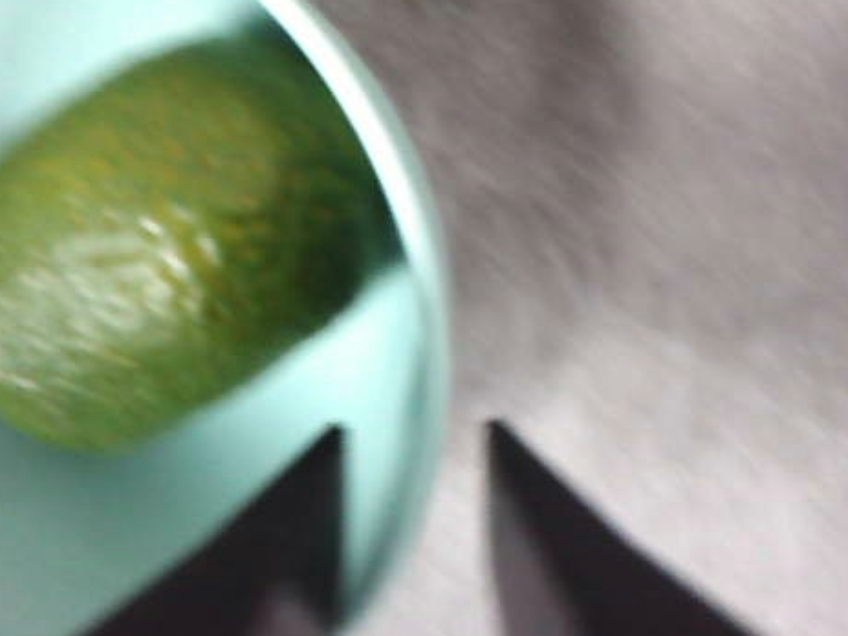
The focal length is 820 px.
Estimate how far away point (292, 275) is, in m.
0.11
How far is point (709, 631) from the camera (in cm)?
7.0
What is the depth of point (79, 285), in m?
0.10
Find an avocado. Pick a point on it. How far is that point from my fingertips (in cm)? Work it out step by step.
Where the fingertips would meet: pixel (418, 449), depth ≈ 12.3 cm
Avocado: pixel (191, 217), depth ≈ 9.9 cm
Forward = object depth − fingertip depth = 9.9 − 12.3 = -2.4 cm
Right of the fingertips ≈ -2.8 cm
Down from the fingertips ≈ -3.4 cm
Total distance = √(forward² + right² + down²) = √((-2.4)² + (-2.8)² + (-3.4)²) = 5.0 cm
